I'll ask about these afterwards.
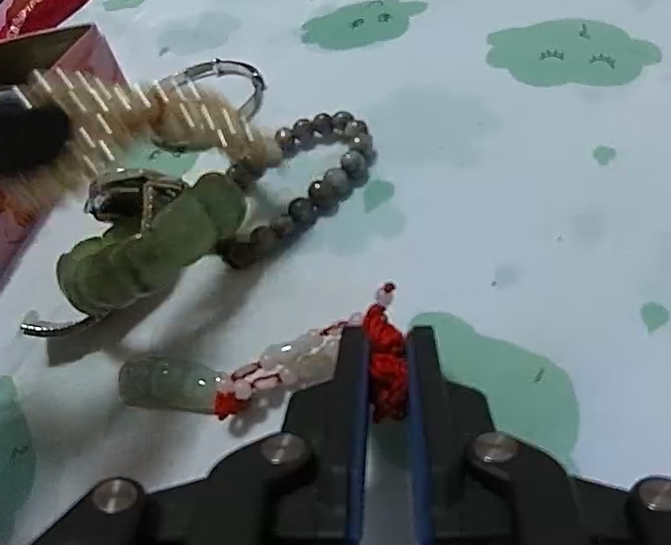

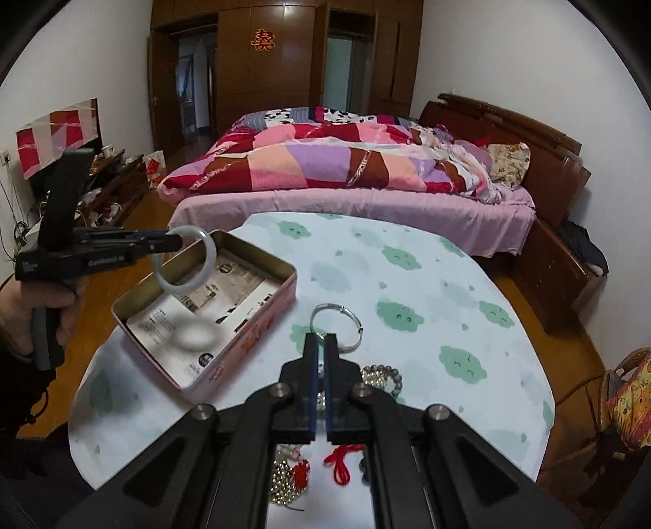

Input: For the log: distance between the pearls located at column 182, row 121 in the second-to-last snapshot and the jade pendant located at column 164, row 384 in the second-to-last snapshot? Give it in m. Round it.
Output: ~0.08 m
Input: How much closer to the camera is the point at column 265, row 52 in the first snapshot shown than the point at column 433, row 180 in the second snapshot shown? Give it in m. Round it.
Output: 0.76 m
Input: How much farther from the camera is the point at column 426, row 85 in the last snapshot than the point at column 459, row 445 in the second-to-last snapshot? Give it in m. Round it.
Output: 2.19 m
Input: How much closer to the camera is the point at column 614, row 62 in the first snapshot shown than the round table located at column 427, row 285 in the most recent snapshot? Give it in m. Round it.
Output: 0.18 m
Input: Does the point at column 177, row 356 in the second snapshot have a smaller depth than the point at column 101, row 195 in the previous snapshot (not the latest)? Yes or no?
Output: No
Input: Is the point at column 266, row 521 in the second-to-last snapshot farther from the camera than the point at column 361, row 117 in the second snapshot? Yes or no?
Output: No
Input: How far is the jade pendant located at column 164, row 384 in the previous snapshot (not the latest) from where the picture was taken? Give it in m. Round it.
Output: ~0.15 m
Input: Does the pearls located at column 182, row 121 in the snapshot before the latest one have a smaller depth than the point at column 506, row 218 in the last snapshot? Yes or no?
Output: Yes
